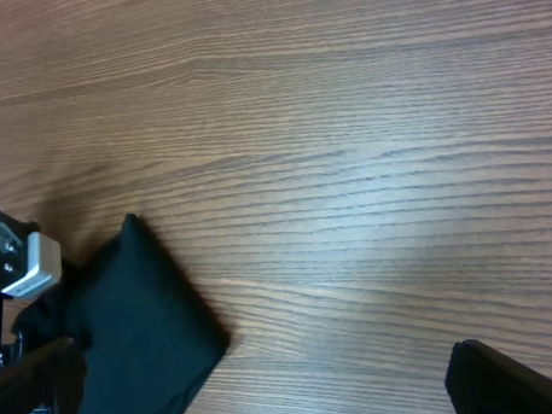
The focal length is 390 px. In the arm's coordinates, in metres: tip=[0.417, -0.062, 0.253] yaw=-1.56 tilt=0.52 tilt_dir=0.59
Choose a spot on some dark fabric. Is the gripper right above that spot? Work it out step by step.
Dark fabric: at (133, 313)
Where the gripper would land: (358, 256)
Gap right in the image ≈ -0.216 m
Gap up in the image ≈ -0.062 m
Image right, in the arm's axes = (cos(yaw), sin(yaw)) = (cos(-1.56), sin(-1.56)) = (0.011, -1.000)
Image up, in the arm's axes = (-sin(yaw), cos(yaw)) = (1.000, 0.011)
Move = gap right × image right + gap up × image up = -0.216 × (0.011, -1.000) + (-0.062) × (1.000, 0.011) = (-0.064, 0.215) m
Goal = tip + move = (0.417, -0.062) + (-0.064, 0.215) = (0.353, 0.153) m
Distance to move = √((-0.064)² + 0.215²) = 0.224 m
Lined up (within 0.02 m)? 0.224 ≥ 0.02, so no
